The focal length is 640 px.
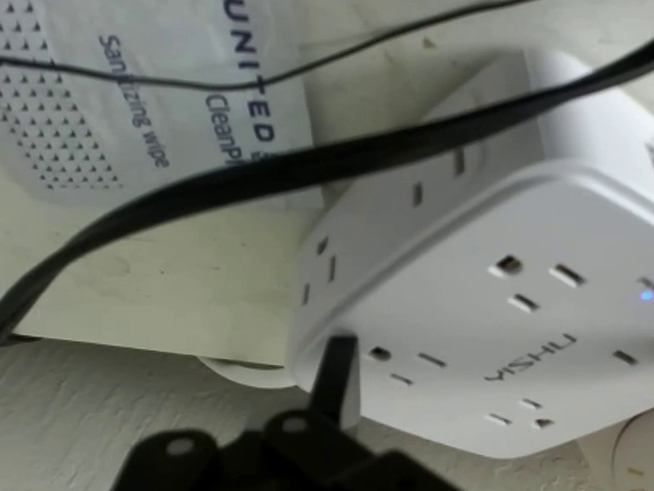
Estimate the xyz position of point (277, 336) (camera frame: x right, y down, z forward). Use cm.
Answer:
(-1.7, 3.3, 23.0)

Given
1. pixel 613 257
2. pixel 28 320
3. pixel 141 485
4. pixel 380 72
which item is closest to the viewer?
pixel 141 485

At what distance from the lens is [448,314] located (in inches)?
5.75

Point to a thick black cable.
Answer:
(373, 151)

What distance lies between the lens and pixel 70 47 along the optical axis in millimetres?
145

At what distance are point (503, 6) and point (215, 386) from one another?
0.205 meters

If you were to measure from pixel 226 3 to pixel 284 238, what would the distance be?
72mm

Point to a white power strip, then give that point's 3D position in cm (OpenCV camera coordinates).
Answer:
(547,316), at (5.1, 1.6, 14.3)

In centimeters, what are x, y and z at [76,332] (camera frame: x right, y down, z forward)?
(-8.7, 3.1, 23.7)

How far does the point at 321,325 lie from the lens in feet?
0.506

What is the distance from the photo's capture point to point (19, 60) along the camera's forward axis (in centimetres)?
14.9

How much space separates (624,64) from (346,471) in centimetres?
10.0

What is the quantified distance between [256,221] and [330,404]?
0.243 feet

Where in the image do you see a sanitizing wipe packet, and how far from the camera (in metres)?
[147,124], 0.159 metres

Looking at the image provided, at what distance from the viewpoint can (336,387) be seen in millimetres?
131

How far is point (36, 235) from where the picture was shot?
7.83 inches

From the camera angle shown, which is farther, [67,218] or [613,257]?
[67,218]

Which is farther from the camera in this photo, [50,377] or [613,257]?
[50,377]

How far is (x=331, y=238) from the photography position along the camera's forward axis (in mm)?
167

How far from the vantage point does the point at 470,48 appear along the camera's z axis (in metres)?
0.138
